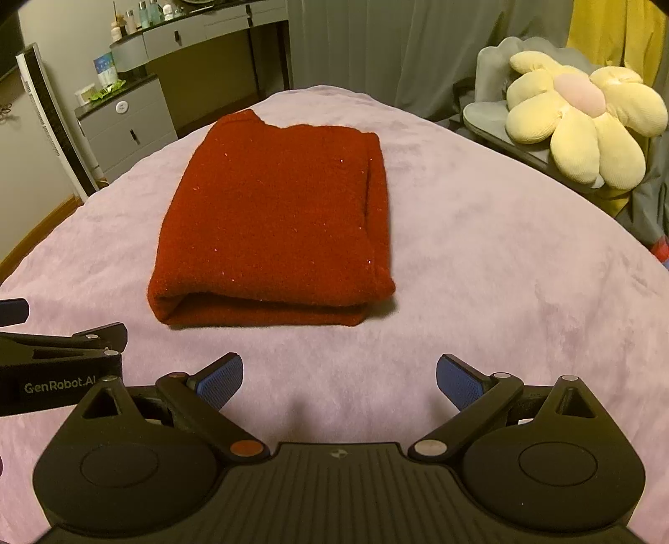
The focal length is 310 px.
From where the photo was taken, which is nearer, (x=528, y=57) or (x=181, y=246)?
(x=181, y=246)

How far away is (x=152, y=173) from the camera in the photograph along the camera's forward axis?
438mm

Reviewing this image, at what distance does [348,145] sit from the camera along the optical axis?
32.7 cm

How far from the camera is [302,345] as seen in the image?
0.834 feet

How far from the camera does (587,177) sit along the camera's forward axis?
522 millimetres

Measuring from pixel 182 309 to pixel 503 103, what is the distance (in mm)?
1044

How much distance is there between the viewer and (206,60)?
134.9 centimetres

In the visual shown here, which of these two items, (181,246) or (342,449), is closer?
(342,449)

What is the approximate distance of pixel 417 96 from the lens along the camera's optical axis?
107.6 cm

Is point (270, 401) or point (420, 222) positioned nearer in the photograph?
point (270, 401)

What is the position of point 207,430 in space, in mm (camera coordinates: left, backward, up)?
(29, -61, -34)

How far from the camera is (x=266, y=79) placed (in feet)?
5.495

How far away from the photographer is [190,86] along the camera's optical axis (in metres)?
1.399

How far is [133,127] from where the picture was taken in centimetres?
100.8

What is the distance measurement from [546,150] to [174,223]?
0.802 m

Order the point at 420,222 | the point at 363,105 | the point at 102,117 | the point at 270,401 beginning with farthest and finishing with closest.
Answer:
1. the point at 102,117
2. the point at 363,105
3. the point at 420,222
4. the point at 270,401

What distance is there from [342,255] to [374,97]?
1.281 metres

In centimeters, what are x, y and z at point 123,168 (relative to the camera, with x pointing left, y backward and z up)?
(95.0, -108.8, 50.2)

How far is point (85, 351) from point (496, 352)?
0.285m

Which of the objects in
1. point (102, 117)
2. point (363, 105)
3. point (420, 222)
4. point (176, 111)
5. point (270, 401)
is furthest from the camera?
point (176, 111)

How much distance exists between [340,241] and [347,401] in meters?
0.124

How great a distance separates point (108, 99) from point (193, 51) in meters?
0.687

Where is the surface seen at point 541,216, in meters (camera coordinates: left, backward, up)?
(-0.277, -0.348, 0.086)
